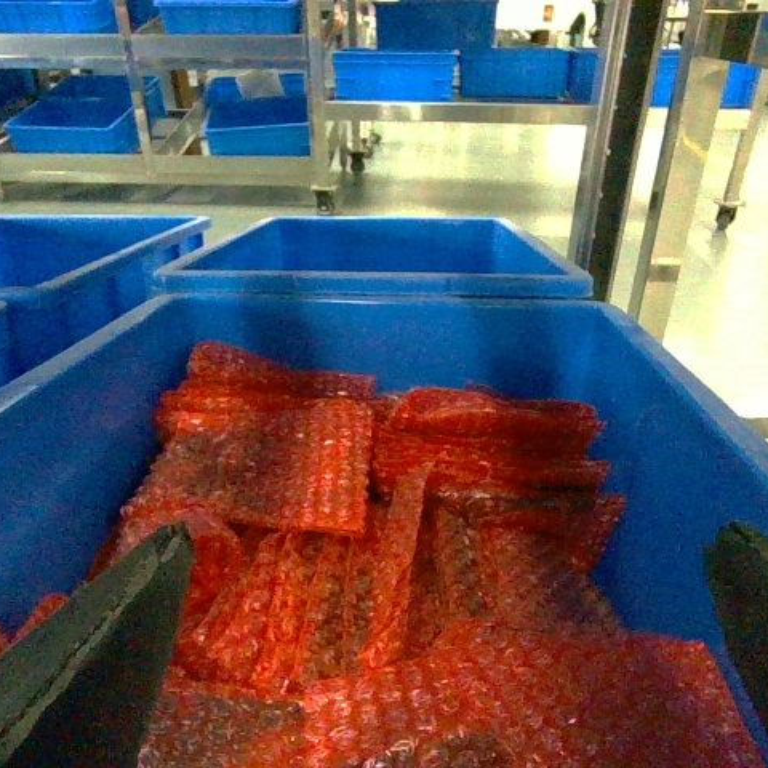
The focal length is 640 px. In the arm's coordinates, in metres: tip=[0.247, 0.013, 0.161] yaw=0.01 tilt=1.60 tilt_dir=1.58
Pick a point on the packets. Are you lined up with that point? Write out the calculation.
Packets: at (392, 528)
Where the gripper would land, going straight down: below the picture
Gap right in the picture ~ -0.008 m
Gap up in the picture ~ 0.188 m
Picture right, in the arm's axes = (cos(yaw), sin(yaw)) = (cos(0.01), sin(0.01)) = (1.000, 0.010)
Picture up, in the arm's axes = (-sin(yaw), cos(yaw)) = (-0.010, 1.000)
Move = gap right * picture right + gap up * picture up = -0.008 * (1.000, 0.010) + 0.188 * (-0.010, 1.000) = (-0.010, 0.188) m
New position = tip + move = (0.247, 0.013) + (-0.010, 0.188) = (0.237, 0.201) m
Length of the move = sqrt((-0.010)**2 + 0.188**2) = 0.188 m
Lined up (within 0.02 m)? 0.188 >= 0.02, so no
